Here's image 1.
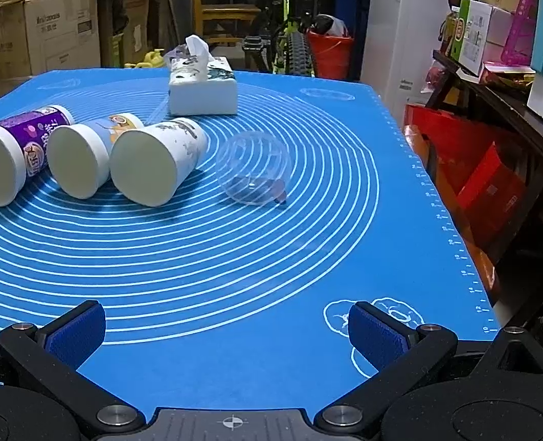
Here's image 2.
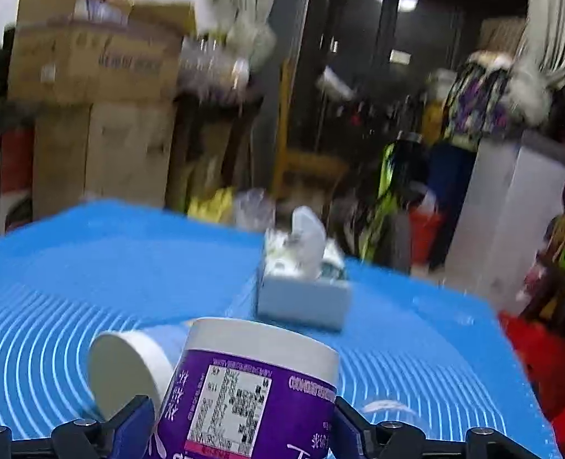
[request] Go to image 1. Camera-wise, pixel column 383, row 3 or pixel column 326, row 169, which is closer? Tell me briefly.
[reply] Pixel column 326, row 169 sits closer.
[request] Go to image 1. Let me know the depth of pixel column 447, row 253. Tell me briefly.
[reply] It's roughly 298 millimetres from the lens.
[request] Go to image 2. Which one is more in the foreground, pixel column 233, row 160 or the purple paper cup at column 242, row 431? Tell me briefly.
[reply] That's the purple paper cup at column 242, row 431.
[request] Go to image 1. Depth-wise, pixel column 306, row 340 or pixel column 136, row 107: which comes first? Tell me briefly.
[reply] Pixel column 306, row 340 is the nearer one.
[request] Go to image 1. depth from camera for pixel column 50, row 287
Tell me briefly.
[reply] Roughly 229 millimetres from the viewpoint.
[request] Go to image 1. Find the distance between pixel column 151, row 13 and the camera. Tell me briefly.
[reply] It's 1671 millimetres away.
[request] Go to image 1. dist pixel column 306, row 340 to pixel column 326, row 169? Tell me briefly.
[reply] Best guess: 217 millimetres.
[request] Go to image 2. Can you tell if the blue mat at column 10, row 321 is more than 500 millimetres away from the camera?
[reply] Nope
